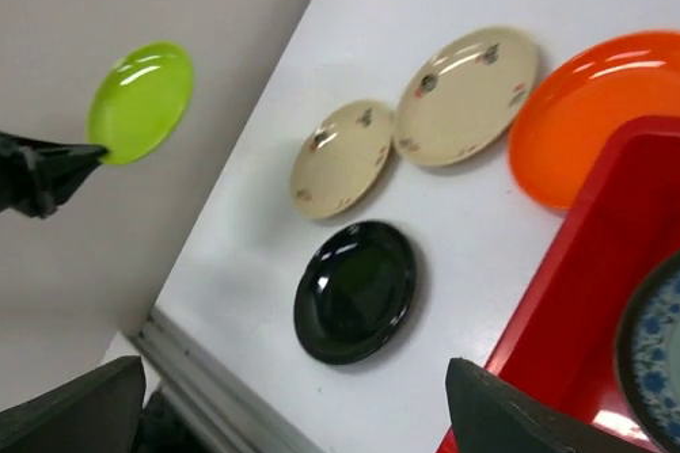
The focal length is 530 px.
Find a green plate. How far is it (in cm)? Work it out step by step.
Position in the image: (140, 102)
Edges: (103, 145), (184, 50)
Size in pixels = √((184 - 103)² + (145 - 50)²) = 125 px
Physical size ≈ 13.5 cm
Depth = focal length × physical size / size in pixels = 530 × 13.5 / 125 = 57.2 cm
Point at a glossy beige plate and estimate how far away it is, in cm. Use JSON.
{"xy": [466, 95], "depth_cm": 51.9}
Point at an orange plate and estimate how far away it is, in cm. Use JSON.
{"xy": [644, 73], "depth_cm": 39.8}
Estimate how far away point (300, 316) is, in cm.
55.2
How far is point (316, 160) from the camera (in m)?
0.651
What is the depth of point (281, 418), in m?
0.548
